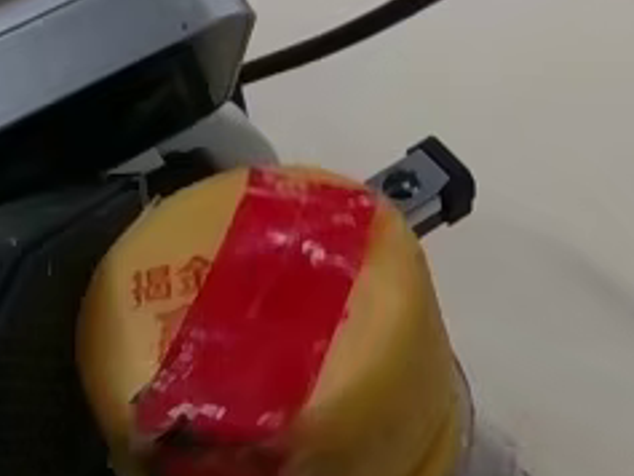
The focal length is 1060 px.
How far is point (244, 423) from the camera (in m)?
0.078
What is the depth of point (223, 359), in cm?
8.1
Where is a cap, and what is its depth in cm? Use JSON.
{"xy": [274, 343], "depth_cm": 8.1}
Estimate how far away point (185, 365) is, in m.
0.081
